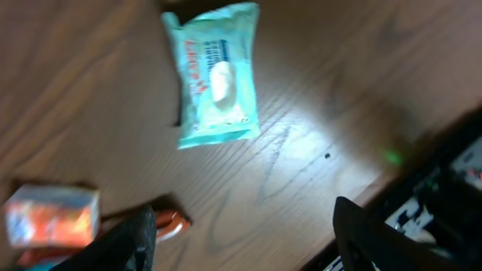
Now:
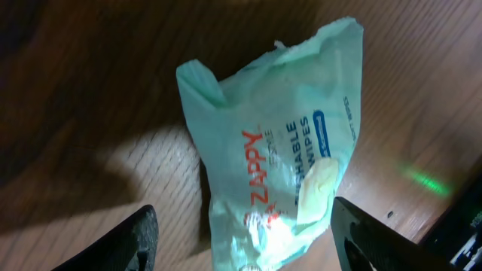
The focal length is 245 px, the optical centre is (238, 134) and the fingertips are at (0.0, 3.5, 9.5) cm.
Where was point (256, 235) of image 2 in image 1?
[194, 98]
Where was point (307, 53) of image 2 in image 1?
[222, 15]
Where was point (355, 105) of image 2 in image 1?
[247, 42]
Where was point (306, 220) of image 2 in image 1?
[219, 97]
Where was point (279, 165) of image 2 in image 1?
[201, 59]
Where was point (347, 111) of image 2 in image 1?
[242, 44]
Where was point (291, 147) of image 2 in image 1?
[205, 51]
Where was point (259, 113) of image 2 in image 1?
[191, 34]
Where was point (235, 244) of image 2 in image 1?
[188, 108]
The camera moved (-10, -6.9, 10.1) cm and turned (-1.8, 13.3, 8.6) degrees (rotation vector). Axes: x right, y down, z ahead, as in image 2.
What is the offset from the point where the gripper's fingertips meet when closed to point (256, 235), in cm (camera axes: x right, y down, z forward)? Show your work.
Match in image 1: (194, 98)
Lens distortion: small
With the camera's turn undone = (194, 98) rotated by (1.8, -13.3, -8.6) degrees = (125, 99)
Disparity in y = 99 - 235 = -136 px
Pixels from centre = 99 - 134 = -35 px
Depth = (focal length × move down - pixels from centre × move ahead) / disparity = (245 × (-6.9) - (-35) × 10.1) / (-136) = (-1690.5 - (-353.5)) / (-136) = -1337 / (-136) = 9.8 cm
Right of the camera = (x - centre x) × depth / focal length = (256 - 238) × 9.8 / 245 = 0.7 cm
Down from the camera = (y - centre y) × depth / focal length = (235 - 134) × 9.8 / 245 = 4.0 cm
Offset = (right, down, depth) - fingertips = (0.7, 4.0, 9.8) - (0.0, 3.5, 9.5) = (0.7, 0.5, 0.3) cm
Between the fingers? yes
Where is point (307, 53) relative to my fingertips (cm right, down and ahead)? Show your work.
Match in image 1: (222, 15)
Lens distortion: small
With the camera's turn undone = (222, 15) rotated by (1.8, -13.3, -8.6) degrees = (142, 7)
Disparity in x = 142 - 307 = -165 px
Pixels from centre = 142 - 238 = -96 px
Depth = (focal length × move right - pixels from centre × move ahead) / disparity = (245 × (-10) - (-96) × 10.1) / (-165) = (-2450 - (-969.6)) / (-165) = -1480.4 / (-165) = 9.0 cm
Right of the camera = (x - centre x) × depth / focal length = (307 - 238) × 9.0 / 245 = 2.5 cm
Down from the camera = (y - centre y) × depth / focal length = (53 - 134) × 9.0 / 245 = -3.0 cm
Offset = (right, down, depth) - fingertips = (2.5, -3.0, 9.0) - (0.0, 3.5, 9.5) = (2.5, -6.5, -0.5) cm
Between the fingers? no
